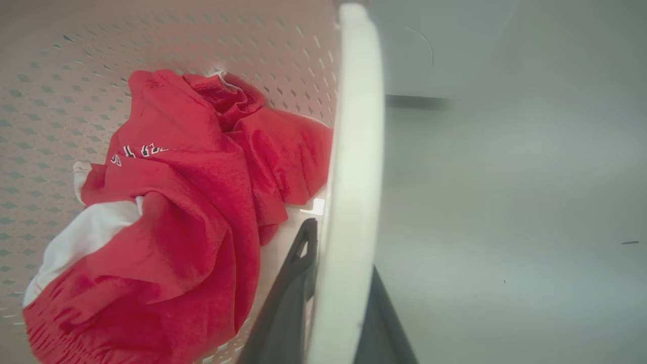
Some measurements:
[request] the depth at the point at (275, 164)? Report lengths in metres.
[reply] 0.163 metres
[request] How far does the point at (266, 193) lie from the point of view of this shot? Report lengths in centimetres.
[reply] 15.8 centimetres
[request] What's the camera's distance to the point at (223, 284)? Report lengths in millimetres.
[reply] 135 millimetres
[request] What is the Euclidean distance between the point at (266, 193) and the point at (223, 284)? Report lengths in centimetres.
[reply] 5.8 centimetres
